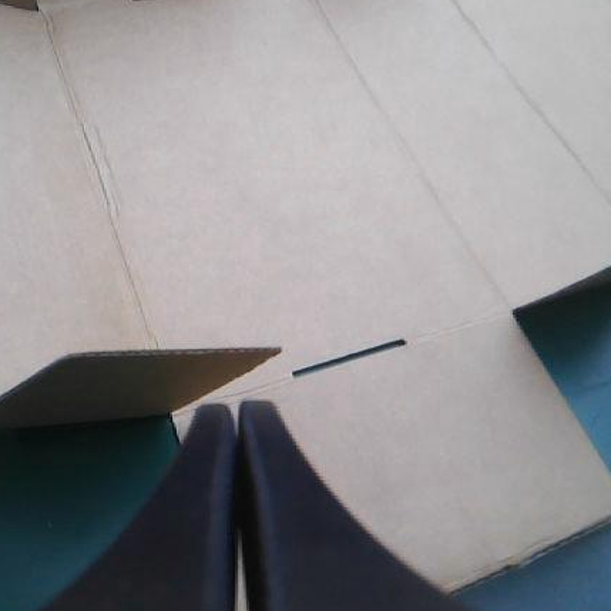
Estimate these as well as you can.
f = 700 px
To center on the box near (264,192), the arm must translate right.
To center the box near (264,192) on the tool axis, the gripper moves 2.0 cm to the right and 2.4 cm down.
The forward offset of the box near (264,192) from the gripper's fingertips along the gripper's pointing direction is 27.2 cm.
